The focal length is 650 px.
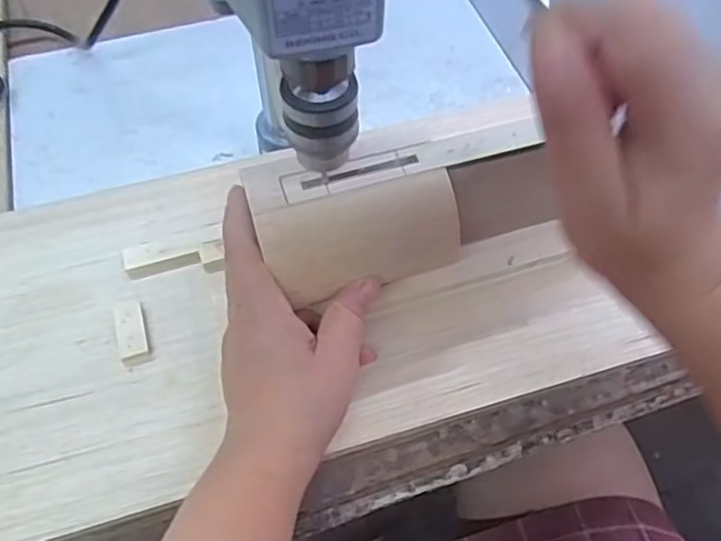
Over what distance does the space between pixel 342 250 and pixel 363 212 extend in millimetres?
22

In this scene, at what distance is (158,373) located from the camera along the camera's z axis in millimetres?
360

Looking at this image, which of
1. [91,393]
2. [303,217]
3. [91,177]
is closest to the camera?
[303,217]

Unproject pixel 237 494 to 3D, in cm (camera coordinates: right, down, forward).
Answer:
(-5.1, 9.3, 27.1)

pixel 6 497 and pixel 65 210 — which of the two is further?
pixel 65 210

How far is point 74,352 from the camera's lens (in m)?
0.365

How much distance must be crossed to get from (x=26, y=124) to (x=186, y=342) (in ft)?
0.846

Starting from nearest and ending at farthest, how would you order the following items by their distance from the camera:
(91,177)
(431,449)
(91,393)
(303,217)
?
(303,217) → (91,393) → (431,449) → (91,177)

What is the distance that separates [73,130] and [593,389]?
1.376ft

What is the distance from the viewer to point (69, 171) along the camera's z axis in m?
0.479

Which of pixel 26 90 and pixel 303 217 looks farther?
pixel 26 90

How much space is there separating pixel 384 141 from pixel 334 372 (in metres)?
0.121

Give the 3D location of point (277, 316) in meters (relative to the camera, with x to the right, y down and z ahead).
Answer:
(-0.039, 0.022, 0.307)

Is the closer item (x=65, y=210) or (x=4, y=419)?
(x=4, y=419)

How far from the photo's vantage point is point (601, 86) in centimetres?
18.8

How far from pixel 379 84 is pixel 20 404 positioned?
0.346m

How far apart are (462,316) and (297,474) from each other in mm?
137

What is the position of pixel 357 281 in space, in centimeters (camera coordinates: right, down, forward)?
(-0.2, 0.5, 33.0)

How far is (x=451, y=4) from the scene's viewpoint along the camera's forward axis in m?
0.578

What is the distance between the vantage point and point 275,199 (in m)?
0.316

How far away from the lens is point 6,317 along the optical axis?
37.7 cm

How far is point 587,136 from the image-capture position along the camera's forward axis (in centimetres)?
19.5

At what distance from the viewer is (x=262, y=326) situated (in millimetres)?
303
